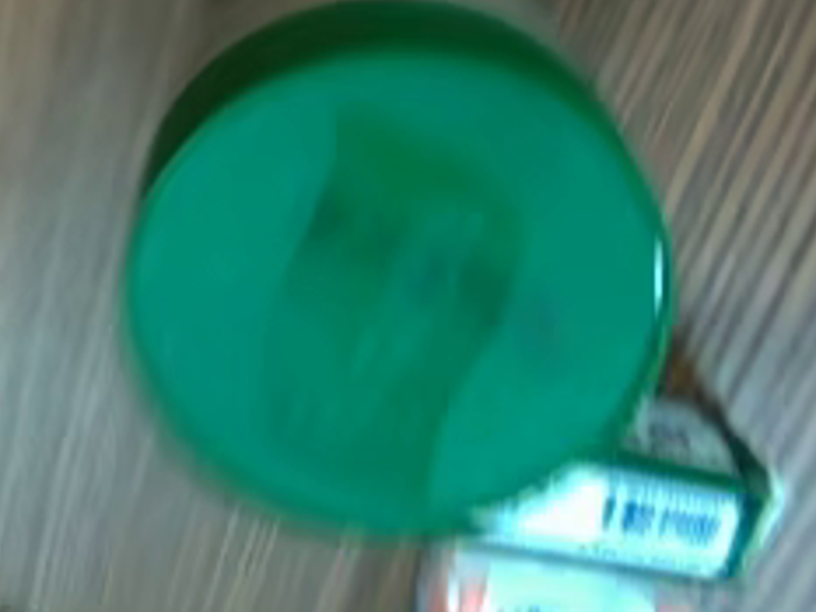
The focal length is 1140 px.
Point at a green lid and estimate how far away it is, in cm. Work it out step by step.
Location: (400, 253)
Opposite edges: (154, 399), (614, 131)
Size in the image = √((614 - 154)² + (399 - 131)²) = 532 px
True size ≈ 6.2 cm
Depth = focal length × true size / size in the image = 1140 × 6.2 / 532 = 13.3 cm
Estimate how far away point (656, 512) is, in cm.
20.8
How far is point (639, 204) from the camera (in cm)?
12.4
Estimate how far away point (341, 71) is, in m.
0.12
